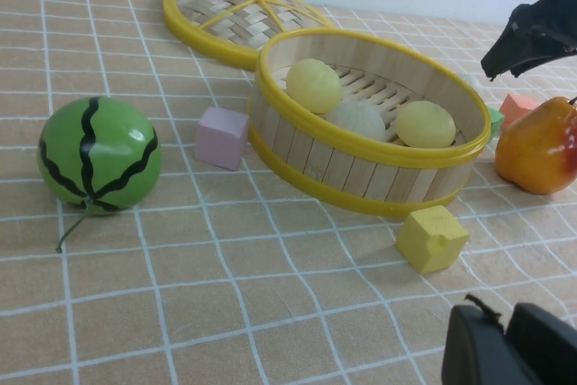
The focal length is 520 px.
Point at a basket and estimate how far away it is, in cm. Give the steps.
Location: (380, 178)
Opposite edges: (255, 87), (474, 161)
Size in the image = √((474 − 255)² + (161 − 87)²) = 231 px
Real size ≈ 19.5 cm
Distance = focal length × real size ÷ size in the image = 520 × 19.5 ÷ 231 = 43.9 cm
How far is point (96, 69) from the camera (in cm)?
49.9
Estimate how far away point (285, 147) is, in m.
0.428
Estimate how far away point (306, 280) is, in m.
0.359
